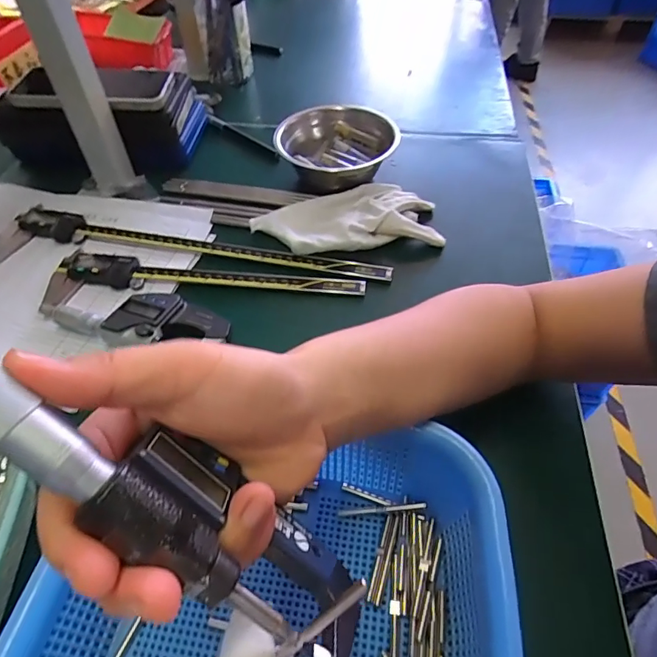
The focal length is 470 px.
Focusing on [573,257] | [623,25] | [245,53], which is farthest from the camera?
[623,25]

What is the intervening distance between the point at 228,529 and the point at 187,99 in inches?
20.04

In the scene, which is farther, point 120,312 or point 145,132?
point 145,132

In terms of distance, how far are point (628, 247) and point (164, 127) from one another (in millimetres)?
957

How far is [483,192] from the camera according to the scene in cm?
50.3

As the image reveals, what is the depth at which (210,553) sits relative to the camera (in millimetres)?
143

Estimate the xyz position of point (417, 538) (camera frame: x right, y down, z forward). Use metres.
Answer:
(0.052, 0.123, 0.272)

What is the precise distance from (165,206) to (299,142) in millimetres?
160

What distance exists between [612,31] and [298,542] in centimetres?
280.2

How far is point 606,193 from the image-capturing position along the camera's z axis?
1690mm

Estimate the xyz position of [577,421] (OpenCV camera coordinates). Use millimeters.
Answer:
(183, 69, 343)

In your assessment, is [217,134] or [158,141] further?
[217,134]

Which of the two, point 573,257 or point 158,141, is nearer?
point 158,141

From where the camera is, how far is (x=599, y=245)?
1.019 metres

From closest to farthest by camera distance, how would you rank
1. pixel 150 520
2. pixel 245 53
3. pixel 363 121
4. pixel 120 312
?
pixel 150 520
pixel 120 312
pixel 363 121
pixel 245 53

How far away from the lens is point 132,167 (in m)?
0.497

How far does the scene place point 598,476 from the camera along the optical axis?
101.8cm

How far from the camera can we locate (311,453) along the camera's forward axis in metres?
0.193

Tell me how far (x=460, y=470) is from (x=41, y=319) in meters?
0.356

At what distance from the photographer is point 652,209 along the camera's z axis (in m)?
1.715

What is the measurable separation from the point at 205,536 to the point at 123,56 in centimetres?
66.7

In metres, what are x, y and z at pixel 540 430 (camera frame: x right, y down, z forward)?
(0.160, 0.077, 0.353)

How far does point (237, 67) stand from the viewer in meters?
0.654
